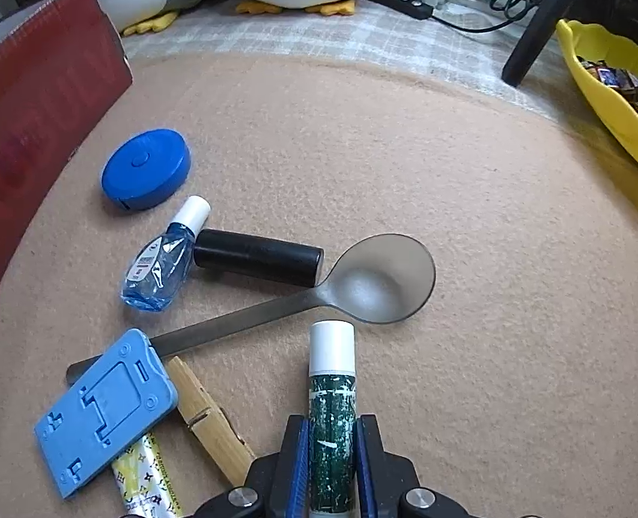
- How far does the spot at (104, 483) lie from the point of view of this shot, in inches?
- It's 4.5 in away.
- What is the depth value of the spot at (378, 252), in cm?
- Looks like 14.9 cm.
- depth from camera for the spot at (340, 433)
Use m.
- 0.105 m, roughly.
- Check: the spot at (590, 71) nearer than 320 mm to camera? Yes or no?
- yes
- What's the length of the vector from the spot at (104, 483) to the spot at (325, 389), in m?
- Roughly 0.105 m.
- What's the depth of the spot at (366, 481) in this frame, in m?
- It's 0.079 m away.
